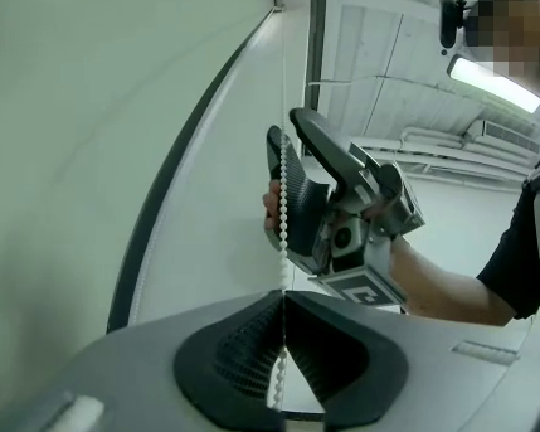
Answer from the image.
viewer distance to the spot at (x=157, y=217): 29.6 cm.
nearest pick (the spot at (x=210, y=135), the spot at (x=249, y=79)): The spot at (x=210, y=135).
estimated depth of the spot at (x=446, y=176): 172.5 cm.
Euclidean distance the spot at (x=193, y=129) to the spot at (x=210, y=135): 4.6 cm.
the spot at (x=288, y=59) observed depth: 44.5 cm.
